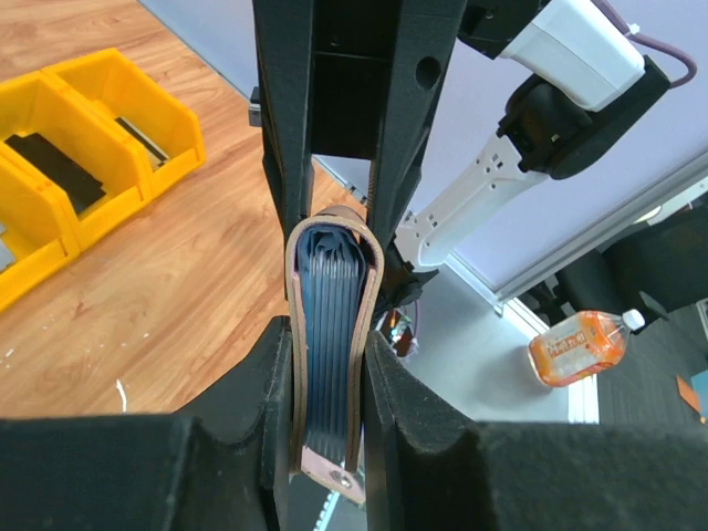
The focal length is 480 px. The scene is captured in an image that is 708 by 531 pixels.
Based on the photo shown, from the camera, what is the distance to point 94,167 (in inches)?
22.18

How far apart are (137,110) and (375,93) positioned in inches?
22.21

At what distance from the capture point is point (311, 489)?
0.520 metres

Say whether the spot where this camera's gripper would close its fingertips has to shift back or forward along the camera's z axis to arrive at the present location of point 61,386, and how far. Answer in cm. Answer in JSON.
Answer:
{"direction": "forward", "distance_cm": 28.3}

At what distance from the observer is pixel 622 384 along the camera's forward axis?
293.7 centimetres

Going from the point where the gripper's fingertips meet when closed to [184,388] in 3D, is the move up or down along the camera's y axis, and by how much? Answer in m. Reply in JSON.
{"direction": "down", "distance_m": 0.112}

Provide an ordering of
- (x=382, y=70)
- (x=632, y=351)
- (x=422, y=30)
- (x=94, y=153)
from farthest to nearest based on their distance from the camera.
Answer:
(x=632, y=351) > (x=94, y=153) > (x=382, y=70) > (x=422, y=30)

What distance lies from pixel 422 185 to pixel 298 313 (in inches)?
33.33

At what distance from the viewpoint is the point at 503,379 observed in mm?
852

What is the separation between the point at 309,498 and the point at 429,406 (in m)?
0.491

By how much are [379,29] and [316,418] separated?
13.0 centimetres

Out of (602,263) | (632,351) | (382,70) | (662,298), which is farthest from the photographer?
(632,351)

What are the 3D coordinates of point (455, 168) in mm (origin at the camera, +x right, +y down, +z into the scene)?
(187, -180, 898)

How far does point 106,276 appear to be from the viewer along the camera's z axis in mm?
518

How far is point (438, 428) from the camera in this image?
0.236 feet

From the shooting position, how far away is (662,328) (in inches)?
152.63

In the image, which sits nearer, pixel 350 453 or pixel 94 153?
pixel 350 453

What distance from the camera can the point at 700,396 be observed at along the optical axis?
3370mm

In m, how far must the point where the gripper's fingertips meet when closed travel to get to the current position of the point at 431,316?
0.698

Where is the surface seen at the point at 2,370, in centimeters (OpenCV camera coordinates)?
(-31.5, 9.4, 41.1)

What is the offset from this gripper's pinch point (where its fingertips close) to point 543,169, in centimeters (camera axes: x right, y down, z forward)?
(19.5, -11.5, 33.4)

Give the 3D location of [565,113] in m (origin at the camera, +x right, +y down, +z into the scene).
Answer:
(0.200, -0.144, 0.458)

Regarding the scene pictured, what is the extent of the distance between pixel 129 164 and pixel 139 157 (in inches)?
0.58

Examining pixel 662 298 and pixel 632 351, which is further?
pixel 632 351

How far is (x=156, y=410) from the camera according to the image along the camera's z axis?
1.551 ft

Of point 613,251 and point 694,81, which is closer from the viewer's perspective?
point 694,81

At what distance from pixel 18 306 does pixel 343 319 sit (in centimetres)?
45.7
